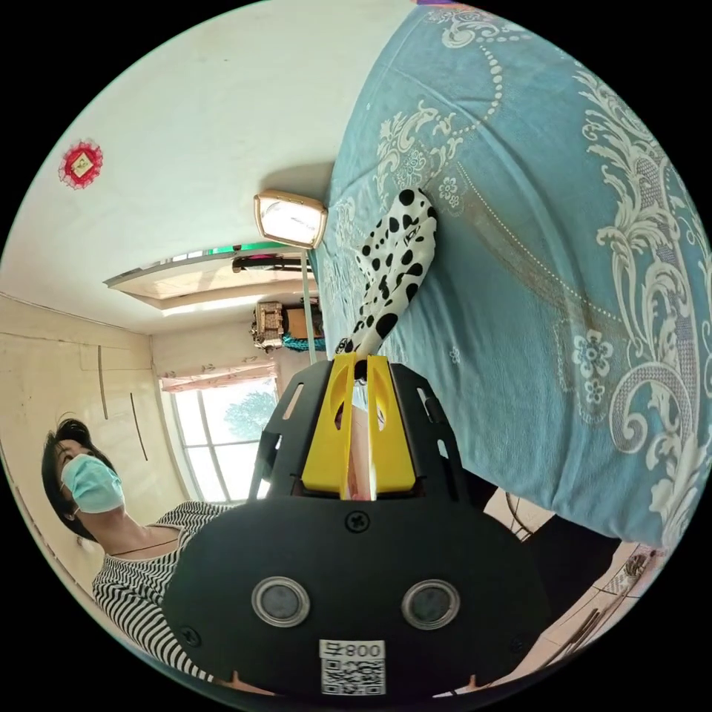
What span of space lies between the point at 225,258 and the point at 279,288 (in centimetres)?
122.8

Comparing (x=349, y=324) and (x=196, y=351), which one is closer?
(x=349, y=324)

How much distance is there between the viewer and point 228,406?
12.598 ft

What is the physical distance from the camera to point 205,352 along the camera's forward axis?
340.6 centimetres

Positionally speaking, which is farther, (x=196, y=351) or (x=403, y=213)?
(x=196, y=351)

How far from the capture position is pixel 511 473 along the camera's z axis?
22.2 cm

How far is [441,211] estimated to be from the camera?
11.34 inches

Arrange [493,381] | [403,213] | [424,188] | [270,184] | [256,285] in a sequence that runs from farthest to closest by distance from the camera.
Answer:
[256,285]
[270,184]
[403,213]
[424,188]
[493,381]

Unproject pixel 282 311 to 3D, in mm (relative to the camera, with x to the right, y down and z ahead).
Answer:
(-1200, -823, 3121)

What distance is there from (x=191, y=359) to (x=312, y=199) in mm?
3959

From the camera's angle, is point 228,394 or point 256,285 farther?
point 228,394

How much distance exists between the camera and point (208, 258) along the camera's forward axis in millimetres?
1347

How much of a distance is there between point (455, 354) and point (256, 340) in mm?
3220

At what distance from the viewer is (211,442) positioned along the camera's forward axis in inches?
149.28

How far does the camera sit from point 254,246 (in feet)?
4.666

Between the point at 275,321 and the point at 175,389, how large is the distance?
9.217 ft

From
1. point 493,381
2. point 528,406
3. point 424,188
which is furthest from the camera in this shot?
point 424,188

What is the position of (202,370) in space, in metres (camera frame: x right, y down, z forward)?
(-3.053, 0.143, 3.396)

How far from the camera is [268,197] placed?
862 mm

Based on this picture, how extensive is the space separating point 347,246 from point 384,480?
35.37 inches

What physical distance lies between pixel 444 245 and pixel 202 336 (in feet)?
14.570

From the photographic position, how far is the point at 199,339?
3.365 meters

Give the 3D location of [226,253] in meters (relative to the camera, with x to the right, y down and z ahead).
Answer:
(-1.098, -0.911, 1.389)
